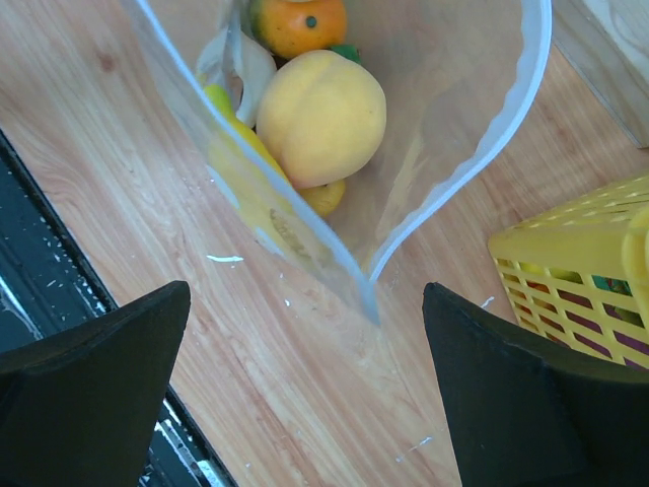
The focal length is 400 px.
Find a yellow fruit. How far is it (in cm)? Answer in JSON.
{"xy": [320, 116], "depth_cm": 21.7}
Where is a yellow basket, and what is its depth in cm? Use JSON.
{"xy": [573, 264], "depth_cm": 21.5}
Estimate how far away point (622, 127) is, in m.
0.36
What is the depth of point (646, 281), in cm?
14.2
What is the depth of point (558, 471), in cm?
7.0
